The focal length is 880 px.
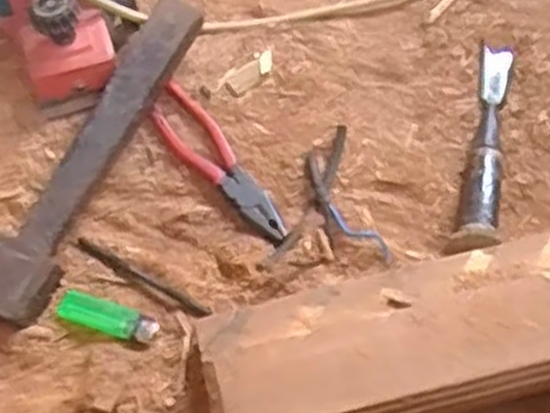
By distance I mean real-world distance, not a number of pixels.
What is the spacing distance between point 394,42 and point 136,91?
0.264 metres

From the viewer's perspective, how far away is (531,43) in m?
0.862

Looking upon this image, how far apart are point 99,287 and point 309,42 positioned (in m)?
0.315

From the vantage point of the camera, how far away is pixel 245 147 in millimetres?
818

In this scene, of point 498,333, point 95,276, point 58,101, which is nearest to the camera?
point 498,333

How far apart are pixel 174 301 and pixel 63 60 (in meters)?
0.253

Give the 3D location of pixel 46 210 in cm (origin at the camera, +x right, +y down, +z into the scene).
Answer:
(-19.3, 0.3, 75.2)

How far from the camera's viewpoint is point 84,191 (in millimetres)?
775

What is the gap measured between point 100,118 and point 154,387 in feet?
0.793

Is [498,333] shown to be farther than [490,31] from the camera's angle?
No

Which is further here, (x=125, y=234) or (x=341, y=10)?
(x=341, y=10)

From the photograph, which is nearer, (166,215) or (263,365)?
(263,365)

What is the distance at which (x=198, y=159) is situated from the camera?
0.804 meters

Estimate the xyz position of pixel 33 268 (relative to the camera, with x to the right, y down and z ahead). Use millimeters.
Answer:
(-197, 50, 729)

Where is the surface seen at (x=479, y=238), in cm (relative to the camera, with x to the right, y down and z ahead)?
(17.1, 2.7, 72.7)

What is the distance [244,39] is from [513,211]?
1.020 ft

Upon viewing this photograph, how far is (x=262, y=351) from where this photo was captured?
679 mm

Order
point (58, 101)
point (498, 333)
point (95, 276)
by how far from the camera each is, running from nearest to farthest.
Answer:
point (498, 333)
point (95, 276)
point (58, 101)

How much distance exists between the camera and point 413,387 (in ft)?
2.126

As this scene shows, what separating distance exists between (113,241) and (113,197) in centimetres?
4.4

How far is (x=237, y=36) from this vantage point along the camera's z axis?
873 mm

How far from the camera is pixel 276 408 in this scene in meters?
0.659

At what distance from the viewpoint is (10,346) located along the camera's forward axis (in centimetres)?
72.8
